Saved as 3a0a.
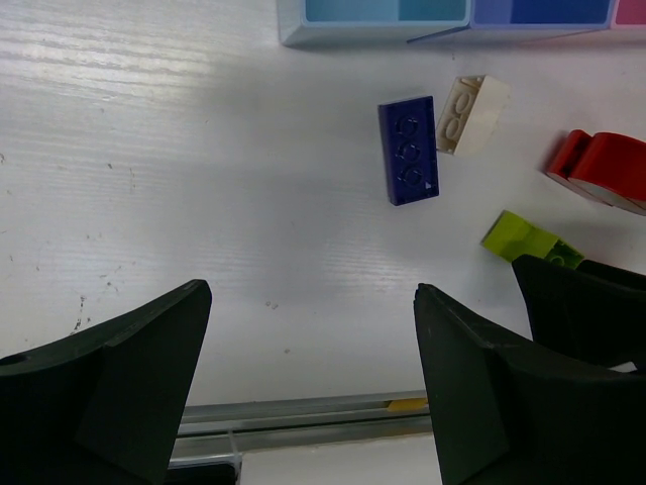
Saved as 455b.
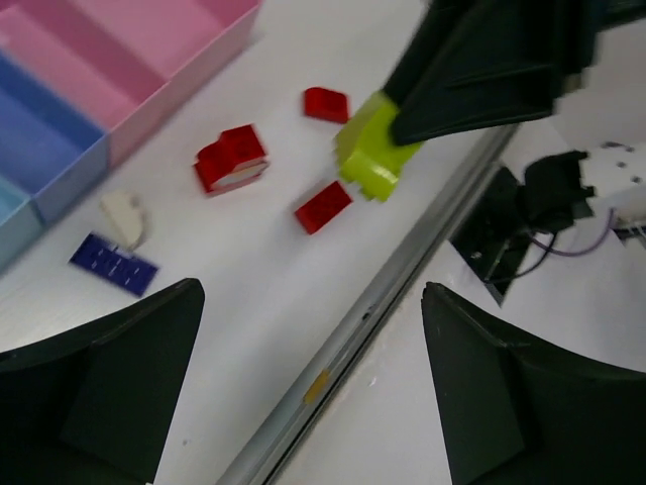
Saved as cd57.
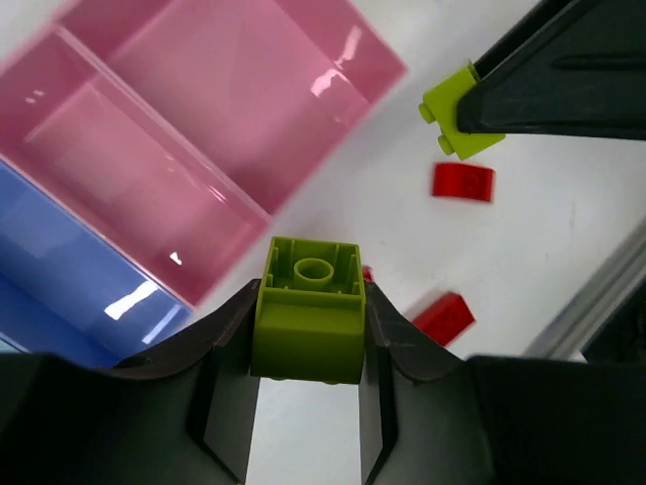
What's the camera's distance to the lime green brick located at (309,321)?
4.6 inches, roughly.
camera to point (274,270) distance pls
It's 5.5 inches away.
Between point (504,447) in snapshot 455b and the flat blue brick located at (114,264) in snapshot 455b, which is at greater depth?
That would be the flat blue brick located at (114,264) in snapshot 455b.
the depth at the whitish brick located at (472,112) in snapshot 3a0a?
Estimated at 9.0 inches.
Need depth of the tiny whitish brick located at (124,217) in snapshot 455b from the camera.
I'd estimate 13.1 inches.
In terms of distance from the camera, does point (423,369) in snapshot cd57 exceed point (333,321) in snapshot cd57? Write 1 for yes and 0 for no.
0
